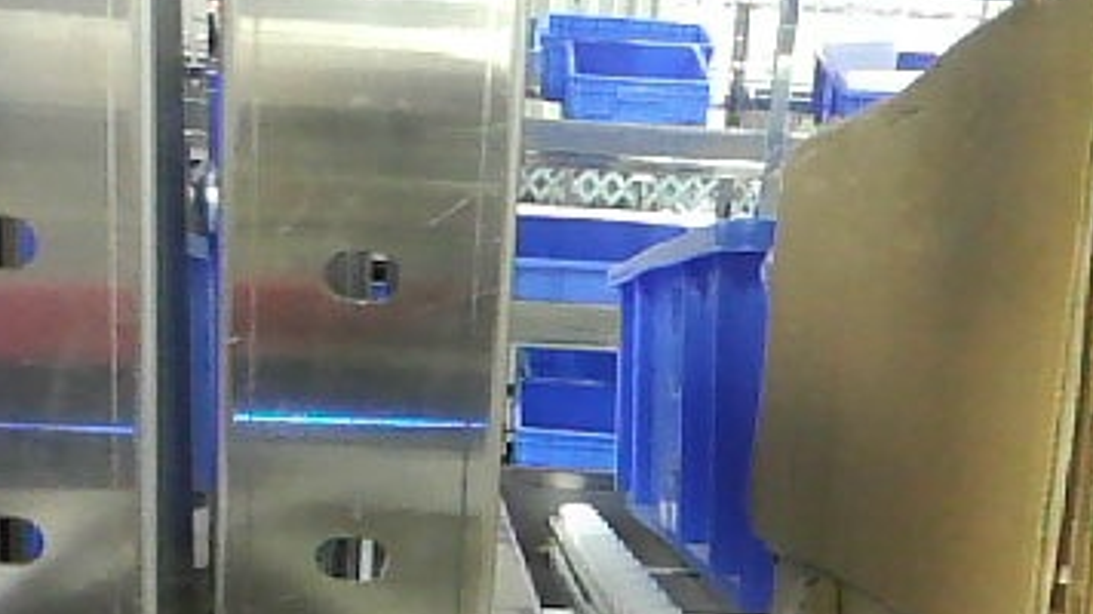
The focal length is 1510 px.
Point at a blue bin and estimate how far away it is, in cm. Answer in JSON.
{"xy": [695, 290], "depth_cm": 74.4}
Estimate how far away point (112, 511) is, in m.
0.249
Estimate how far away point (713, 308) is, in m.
0.706
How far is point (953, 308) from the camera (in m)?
0.361
